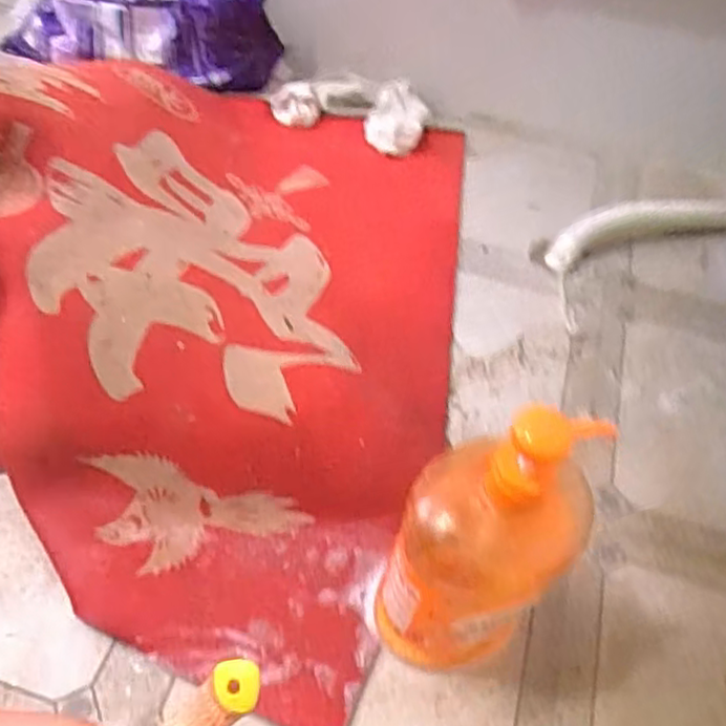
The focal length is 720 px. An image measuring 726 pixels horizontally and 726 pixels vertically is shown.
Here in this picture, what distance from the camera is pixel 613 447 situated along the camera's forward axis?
681mm

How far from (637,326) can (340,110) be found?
0.499 m

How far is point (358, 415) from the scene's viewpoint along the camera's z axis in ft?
2.026

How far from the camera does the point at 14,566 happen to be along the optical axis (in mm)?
572

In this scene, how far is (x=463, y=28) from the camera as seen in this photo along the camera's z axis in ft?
3.362

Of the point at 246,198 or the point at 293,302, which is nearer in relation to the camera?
the point at 293,302

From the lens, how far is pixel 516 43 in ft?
3.227

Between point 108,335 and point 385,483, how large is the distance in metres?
0.259

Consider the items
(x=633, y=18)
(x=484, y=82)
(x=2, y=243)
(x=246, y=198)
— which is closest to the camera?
(x=2, y=243)

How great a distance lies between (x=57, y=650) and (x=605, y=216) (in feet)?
2.361

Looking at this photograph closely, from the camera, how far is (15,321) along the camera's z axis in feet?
1.892

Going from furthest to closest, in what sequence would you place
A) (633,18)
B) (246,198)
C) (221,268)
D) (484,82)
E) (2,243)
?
(484,82), (633,18), (246,198), (221,268), (2,243)

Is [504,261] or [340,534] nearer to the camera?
[340,534]

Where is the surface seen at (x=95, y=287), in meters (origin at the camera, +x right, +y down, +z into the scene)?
(-0.214, -0.060, 0.570)

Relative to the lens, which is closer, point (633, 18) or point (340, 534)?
point (340, 534)

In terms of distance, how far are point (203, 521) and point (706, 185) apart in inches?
30.69

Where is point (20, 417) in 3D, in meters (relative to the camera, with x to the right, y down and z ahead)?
(-0.283, 0.045, 0.593)

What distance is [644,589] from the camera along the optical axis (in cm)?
60.6

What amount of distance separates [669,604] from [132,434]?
1.527ft

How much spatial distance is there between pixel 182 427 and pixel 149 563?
11.0 cm

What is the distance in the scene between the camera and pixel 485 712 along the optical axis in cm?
53.6

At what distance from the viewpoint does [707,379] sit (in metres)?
0.756

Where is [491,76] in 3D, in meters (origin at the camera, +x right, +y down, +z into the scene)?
(0.193, -0.431, 1.062)
